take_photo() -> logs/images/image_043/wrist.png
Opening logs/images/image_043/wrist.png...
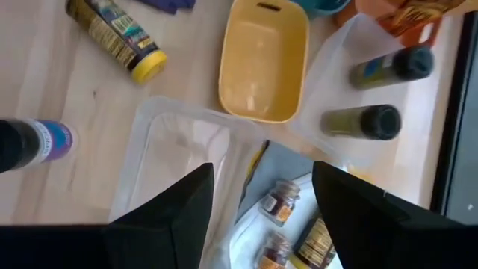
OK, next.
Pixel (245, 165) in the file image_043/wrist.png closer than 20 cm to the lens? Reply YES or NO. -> NO
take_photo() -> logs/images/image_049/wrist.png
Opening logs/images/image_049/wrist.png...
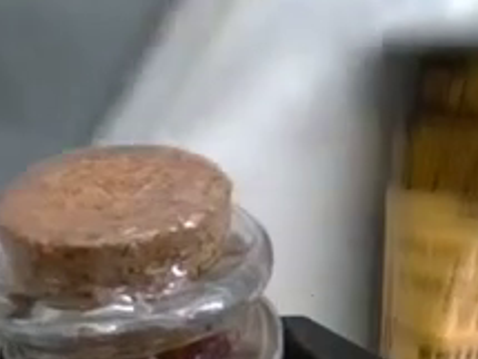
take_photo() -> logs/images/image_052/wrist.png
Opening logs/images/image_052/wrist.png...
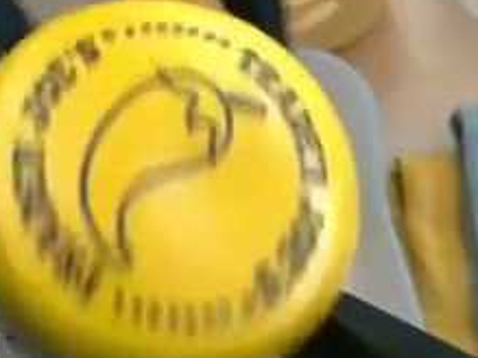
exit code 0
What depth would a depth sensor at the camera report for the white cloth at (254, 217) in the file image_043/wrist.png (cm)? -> 34.4 cm
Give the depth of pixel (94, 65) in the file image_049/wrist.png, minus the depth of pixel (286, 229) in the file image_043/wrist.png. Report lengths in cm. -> -19.4 cm
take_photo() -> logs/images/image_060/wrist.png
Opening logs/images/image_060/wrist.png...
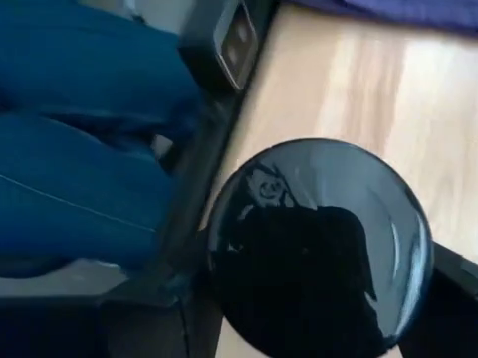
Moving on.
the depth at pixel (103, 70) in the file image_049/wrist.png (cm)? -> 16.7 cm
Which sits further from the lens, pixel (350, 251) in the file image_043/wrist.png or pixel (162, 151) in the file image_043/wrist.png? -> pixel (162, 151) in the file image_043/wrist.png
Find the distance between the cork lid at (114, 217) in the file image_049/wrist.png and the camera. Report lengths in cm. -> 8.5 cm
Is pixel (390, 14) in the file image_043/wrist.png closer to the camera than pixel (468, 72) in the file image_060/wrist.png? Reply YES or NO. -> NO
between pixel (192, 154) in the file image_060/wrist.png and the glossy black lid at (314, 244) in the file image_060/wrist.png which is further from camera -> pixel (192, 154) in the file image_060/wrist.png
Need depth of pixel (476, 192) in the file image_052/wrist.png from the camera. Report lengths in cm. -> 24.1 cm
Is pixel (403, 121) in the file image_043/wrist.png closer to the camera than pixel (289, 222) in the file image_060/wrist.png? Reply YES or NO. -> NO
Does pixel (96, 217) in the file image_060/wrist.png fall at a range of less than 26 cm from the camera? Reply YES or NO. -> NO
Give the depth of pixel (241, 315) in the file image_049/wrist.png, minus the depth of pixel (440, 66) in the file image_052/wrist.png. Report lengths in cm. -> -19.2 cm
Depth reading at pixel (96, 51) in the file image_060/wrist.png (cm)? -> 46.0 cm
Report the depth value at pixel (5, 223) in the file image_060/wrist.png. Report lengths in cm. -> 44.6 cm
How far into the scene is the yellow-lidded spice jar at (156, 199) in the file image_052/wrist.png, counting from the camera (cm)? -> 7.9 cm
